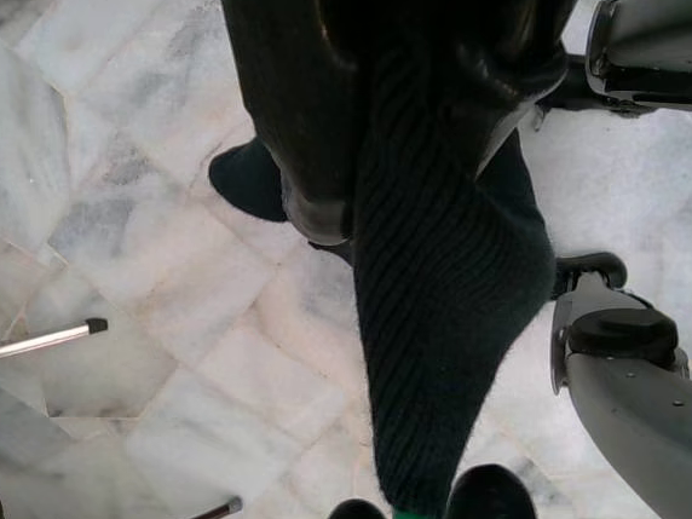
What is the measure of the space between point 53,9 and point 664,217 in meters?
0.957

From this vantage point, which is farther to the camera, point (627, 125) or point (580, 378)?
point (627, 125)

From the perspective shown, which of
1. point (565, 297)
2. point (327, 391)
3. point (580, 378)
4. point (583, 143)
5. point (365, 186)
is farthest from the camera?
point (327, 391)

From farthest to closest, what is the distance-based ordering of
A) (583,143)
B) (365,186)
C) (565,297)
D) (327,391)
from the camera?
1. (327,391)
2. (583,143)
3. (565,297)
4. (365,186)

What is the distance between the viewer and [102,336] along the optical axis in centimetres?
87.2

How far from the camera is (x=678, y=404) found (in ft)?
0.881

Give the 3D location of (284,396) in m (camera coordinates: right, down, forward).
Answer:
(-0.107, 0.240, 0.837)

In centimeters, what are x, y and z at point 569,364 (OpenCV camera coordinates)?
(17.8, 8.4, 38.2)

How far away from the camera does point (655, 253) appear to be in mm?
679

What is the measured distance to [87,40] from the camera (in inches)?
29.54

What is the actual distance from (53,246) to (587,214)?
0.874 meters

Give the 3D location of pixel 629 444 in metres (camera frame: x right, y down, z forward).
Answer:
(0.162, 0.106, 0.272)

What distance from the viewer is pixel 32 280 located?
0.871 meters

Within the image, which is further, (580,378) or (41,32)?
(41,32)

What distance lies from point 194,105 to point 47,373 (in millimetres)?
596

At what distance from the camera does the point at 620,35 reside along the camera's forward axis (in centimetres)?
33.7

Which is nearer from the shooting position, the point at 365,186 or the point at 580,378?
the point at 365,186

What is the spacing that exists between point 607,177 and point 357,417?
21.22 inches

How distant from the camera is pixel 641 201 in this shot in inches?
26.19

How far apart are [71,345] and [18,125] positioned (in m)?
0.398

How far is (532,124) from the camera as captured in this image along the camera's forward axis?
0.661 metres

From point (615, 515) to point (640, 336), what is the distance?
0.617 m

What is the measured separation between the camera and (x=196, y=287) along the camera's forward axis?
32.06 inches
